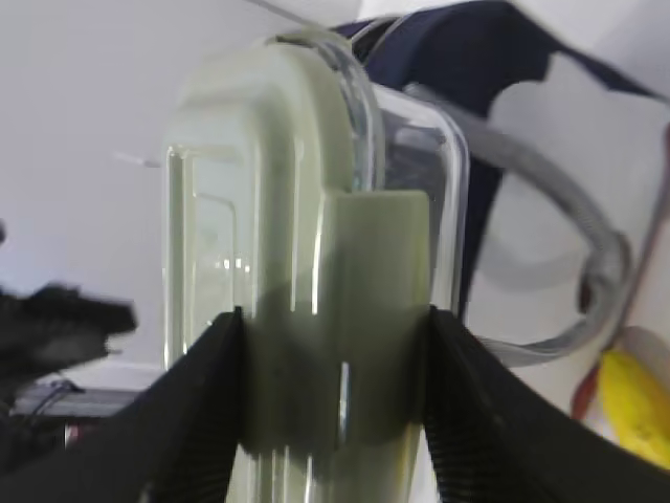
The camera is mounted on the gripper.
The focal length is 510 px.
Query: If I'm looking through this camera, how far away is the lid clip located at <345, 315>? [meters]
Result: 0.094
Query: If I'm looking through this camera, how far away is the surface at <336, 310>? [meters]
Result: 0.094
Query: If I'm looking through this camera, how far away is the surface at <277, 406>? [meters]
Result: 0.103
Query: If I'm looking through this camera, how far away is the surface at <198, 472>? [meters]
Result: 0.076
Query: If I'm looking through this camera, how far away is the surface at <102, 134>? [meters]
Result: 1.012
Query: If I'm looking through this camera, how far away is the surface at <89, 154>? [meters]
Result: 1.009
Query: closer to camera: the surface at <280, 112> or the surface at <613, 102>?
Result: surface at <280, 112>
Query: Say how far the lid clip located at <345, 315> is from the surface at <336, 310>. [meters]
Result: 0.002
